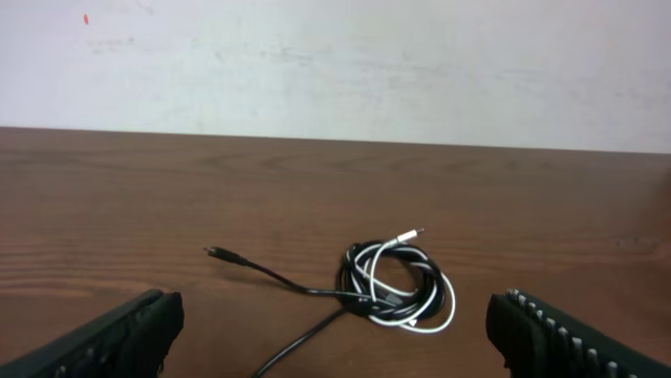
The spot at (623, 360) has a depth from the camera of 6.2 cm.
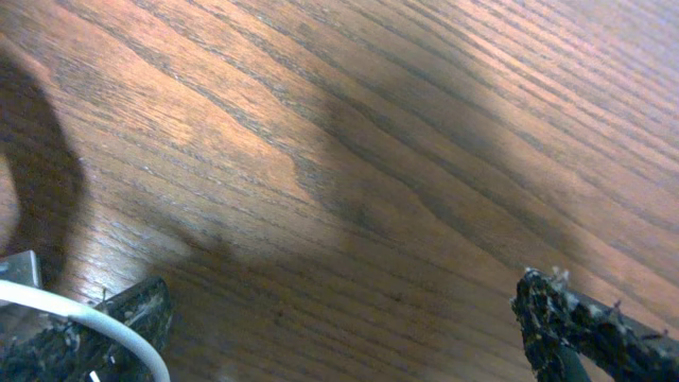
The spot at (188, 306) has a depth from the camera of 10.0 cm.
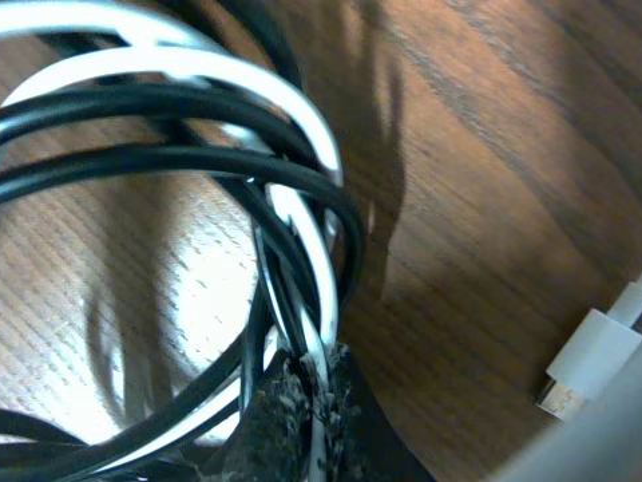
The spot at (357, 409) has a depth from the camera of 6.9 cm.
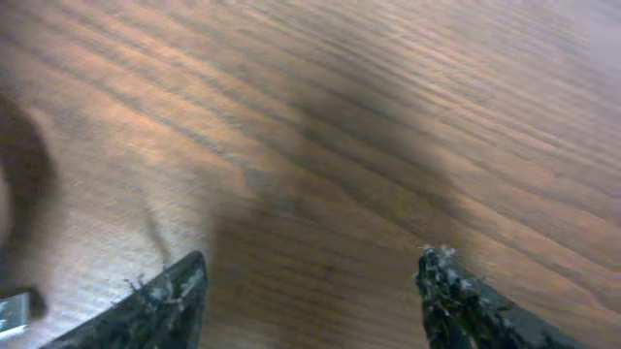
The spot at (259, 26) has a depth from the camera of 15.7 cm.
